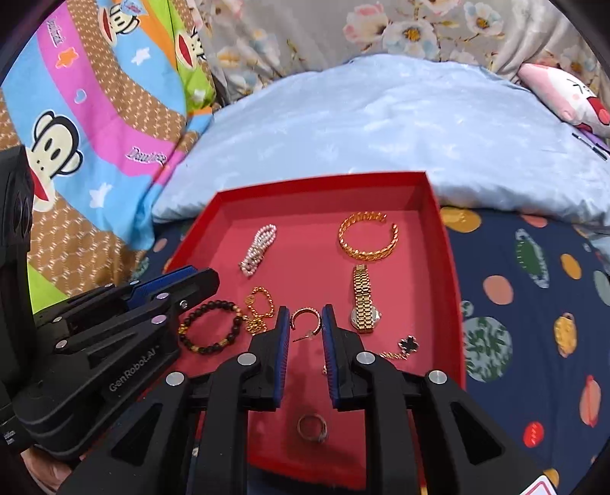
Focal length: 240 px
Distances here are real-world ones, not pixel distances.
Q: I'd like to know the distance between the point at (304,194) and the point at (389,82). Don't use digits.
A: Five hundred seventy-four millimetres.
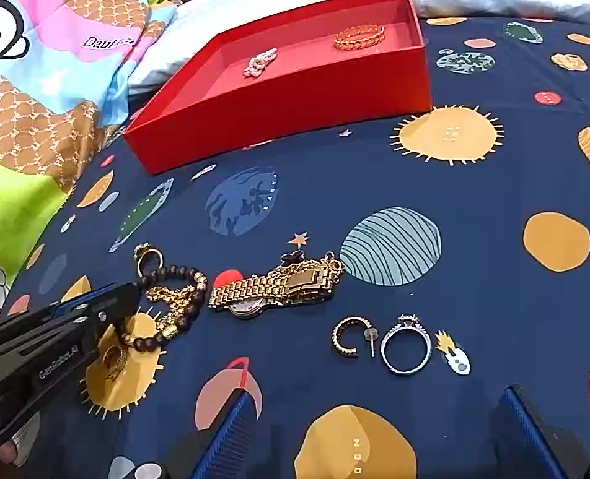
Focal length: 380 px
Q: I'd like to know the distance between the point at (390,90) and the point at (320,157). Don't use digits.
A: Sixty-five millimetres.
